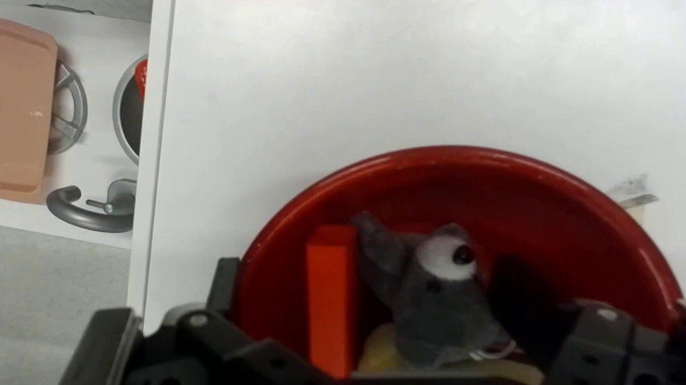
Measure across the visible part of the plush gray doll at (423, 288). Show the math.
Physical size ≈ 3.8 cm
Edge pixels: (385, 305), (477, 265)
Size in pixels = √((477 - 385)² + (305 - 265)²) = 100 px
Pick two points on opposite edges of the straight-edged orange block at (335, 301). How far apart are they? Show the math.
Physical size ≈ 1.9 cm
Edge pixels: (306, 301), (355, 301)
Size in pixels = 355 - 306 = 49 px
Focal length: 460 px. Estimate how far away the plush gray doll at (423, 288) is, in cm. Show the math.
Depth = focal length · physical size / size in pixels = 460 · 3.8 / 100 = 17.5 cm
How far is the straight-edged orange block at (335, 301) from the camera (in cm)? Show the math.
Depth = focal length · physical size / size in pixels = 460 · 1.9 / 49 = 17.8 cm
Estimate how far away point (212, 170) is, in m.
0.217
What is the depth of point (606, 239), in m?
0.154
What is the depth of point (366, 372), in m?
0.097
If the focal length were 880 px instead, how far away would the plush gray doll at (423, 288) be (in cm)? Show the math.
Depth = focal length · physical size / size in pixels = 880 · 3.8 / 100 = 33.4 cm
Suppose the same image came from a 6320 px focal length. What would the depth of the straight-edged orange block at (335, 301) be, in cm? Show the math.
Depth = focal length · physical size / size in pixels = 6320 · 1.9 / 49 = 245.1 cm
